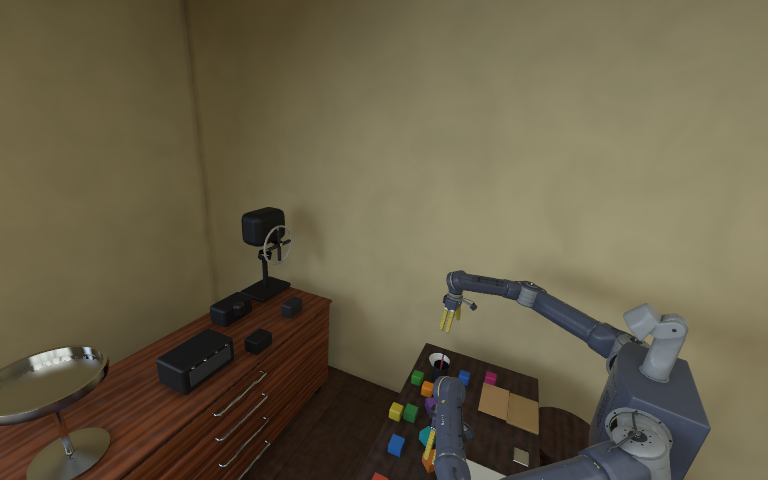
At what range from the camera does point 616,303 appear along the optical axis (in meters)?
1.791

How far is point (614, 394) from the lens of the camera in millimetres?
936

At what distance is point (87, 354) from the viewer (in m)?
1.203

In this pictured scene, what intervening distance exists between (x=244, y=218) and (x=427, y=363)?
4.646 ft

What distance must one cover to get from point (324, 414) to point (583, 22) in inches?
107.76

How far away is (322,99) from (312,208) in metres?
0.745

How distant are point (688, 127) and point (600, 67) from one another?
1.531 feet

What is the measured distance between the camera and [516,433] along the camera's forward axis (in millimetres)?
1481

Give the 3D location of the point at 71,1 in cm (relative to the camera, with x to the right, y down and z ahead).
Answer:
(-172.3, -131.5, 182.1)

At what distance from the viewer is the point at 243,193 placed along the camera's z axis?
2648 mm

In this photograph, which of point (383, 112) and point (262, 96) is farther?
point (262, 96)

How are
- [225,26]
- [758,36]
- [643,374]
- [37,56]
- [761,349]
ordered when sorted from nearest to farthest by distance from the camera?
[643,374]
[758,36]
[761,349]
[37,56]
[225,26]

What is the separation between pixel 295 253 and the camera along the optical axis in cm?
260.7

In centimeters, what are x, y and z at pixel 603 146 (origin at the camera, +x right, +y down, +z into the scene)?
(107.5, -45.8, 161.7)

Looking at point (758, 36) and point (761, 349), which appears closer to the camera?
point (758, 36)

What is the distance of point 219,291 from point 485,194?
8.437ft

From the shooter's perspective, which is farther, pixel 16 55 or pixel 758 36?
pixel 16 55

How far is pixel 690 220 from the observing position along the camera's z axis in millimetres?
1564

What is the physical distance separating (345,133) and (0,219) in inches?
75.11

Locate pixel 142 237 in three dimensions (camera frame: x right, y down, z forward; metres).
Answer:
(-1.776, -0.018, 2.428)

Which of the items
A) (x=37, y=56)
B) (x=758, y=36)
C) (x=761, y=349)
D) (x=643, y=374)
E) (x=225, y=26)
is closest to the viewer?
(x=643, y=374)

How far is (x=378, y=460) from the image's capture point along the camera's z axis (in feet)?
4.310

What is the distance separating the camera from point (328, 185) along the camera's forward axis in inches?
90.89
